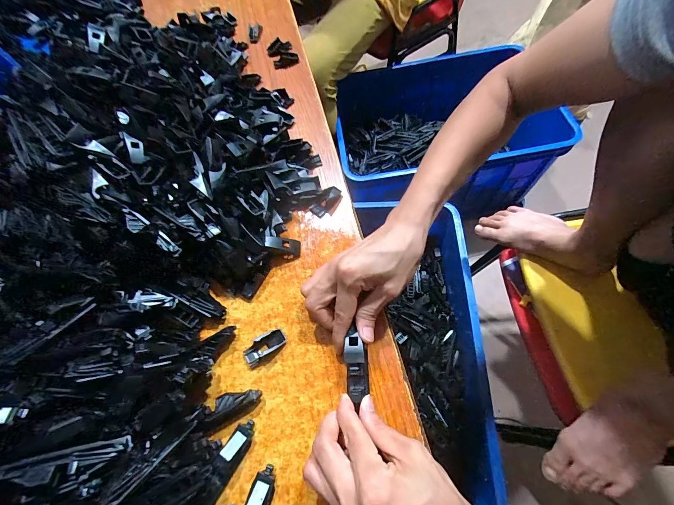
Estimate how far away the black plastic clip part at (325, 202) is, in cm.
34.8
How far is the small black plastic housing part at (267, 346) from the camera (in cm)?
28.2
